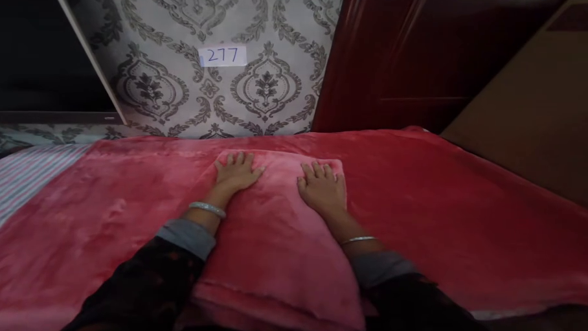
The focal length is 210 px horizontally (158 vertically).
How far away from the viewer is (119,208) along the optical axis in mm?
404

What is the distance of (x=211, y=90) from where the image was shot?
1.848ft

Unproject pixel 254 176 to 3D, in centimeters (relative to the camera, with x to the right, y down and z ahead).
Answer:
(-8.8, 3.3, 46.6)

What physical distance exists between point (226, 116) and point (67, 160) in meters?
0.507

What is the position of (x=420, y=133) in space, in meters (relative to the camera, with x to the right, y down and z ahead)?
(0.447, -0.159, 0.841)

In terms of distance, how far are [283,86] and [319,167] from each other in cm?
34.2

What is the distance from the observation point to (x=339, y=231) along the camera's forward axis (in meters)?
0.404

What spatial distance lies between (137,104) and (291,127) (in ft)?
1.728

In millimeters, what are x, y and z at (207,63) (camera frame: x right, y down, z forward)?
(-231, -365, 494)

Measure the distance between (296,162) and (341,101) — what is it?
323 mm

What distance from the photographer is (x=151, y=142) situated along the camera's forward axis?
2.017 ft

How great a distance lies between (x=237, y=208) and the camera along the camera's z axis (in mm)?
401

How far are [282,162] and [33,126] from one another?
83.6 centimetres

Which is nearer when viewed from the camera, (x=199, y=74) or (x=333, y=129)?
(x=199, y=74)

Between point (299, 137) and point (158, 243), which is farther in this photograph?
point (299, 137)

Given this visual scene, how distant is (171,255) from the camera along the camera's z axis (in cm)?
26.5

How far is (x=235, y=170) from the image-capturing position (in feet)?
1.557

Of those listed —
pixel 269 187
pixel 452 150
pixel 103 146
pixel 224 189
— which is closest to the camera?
pixel 224 189

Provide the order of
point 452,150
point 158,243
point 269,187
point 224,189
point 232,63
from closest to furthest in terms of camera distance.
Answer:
point 158,243
point 224,189
point 269,187
point 232,63
point 452,150

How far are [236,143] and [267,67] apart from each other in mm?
315

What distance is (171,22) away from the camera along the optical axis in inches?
15.56

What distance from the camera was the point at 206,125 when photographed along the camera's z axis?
0.661 meters
